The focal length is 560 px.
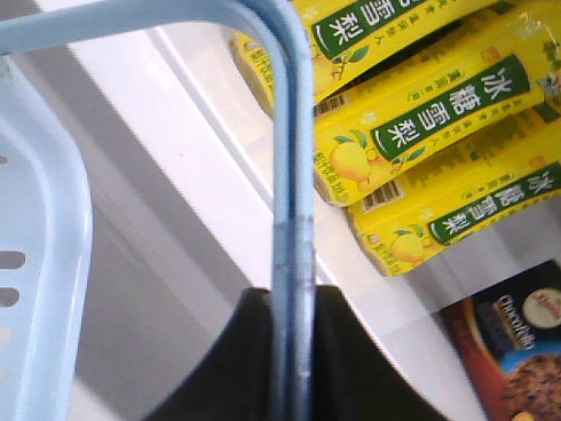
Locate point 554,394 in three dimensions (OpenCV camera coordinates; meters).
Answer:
(0.223, 0.149, 0.462)

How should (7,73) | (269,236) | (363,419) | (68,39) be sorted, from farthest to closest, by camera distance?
(269,236) → (7,73) → (68,39) → (363,419)

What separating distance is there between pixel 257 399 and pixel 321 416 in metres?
0.017

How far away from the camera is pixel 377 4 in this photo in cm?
29.2

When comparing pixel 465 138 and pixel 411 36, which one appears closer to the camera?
pixel 411 36

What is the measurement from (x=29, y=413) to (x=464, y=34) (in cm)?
27.8

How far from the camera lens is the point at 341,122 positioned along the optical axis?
32.9cm

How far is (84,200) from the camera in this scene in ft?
0.670

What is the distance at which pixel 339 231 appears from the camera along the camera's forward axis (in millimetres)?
361

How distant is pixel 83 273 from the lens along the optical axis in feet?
0.727

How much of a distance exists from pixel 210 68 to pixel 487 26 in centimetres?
15.2

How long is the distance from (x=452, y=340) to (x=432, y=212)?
22.2 centimetres

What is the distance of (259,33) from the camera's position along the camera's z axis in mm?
107

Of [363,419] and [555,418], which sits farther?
[555,418]

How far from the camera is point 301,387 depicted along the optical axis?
0.305ft

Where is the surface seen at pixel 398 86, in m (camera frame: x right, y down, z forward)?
(0.069, -0.072, 0.321)

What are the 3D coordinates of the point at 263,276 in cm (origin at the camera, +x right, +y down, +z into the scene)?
(-0.8, 3.3, 28.4)

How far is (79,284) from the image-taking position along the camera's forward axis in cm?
22.1

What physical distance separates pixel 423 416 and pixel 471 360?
1.584 ft

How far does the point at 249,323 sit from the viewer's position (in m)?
0.099

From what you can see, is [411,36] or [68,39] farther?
[411,36]

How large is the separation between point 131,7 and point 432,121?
0.233 m

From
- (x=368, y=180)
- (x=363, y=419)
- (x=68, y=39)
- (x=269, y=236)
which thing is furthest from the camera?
(x=368, y=180)
